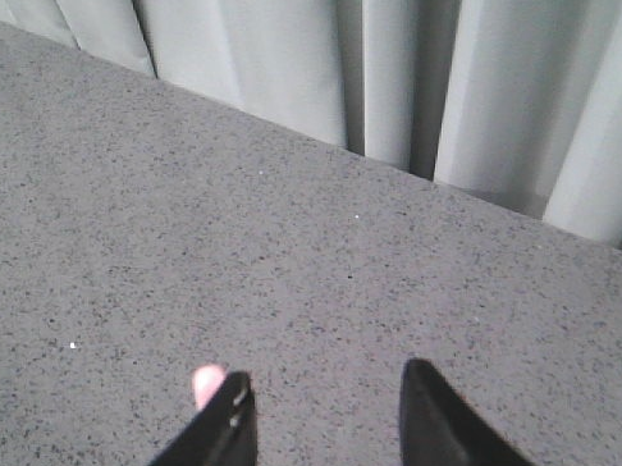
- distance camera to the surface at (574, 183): 41 cm
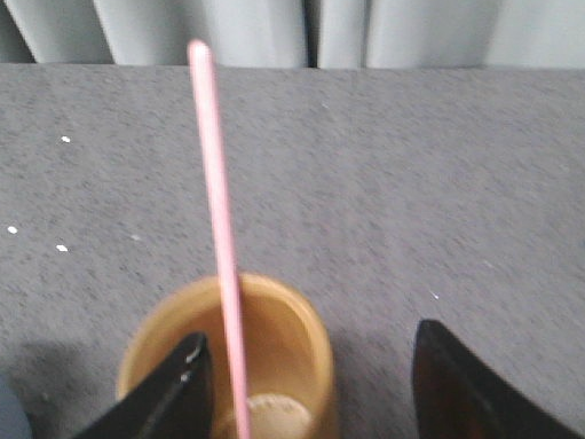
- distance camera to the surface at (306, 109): 49 cm
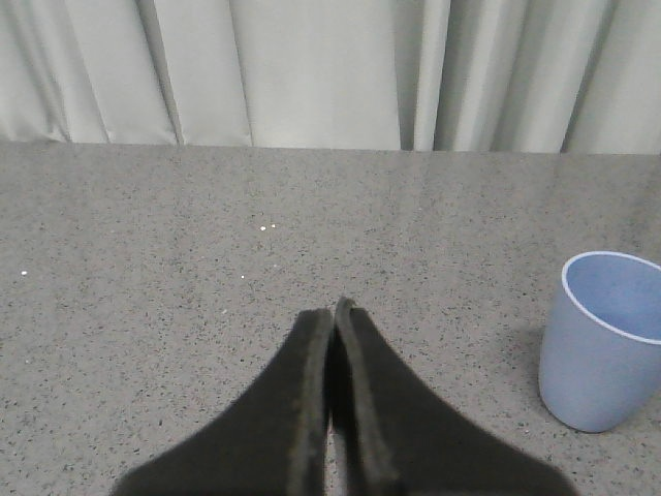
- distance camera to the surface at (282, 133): 66 cm
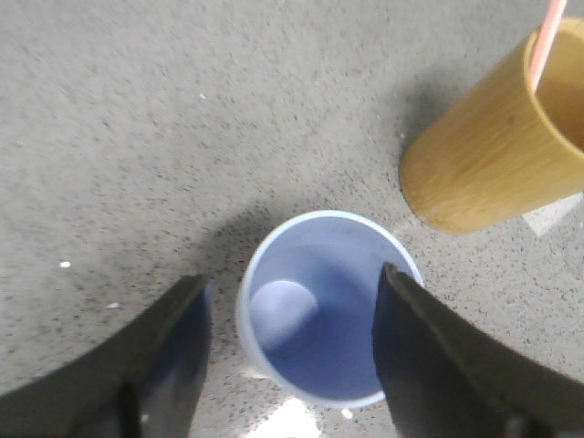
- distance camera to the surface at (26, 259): 25 cm
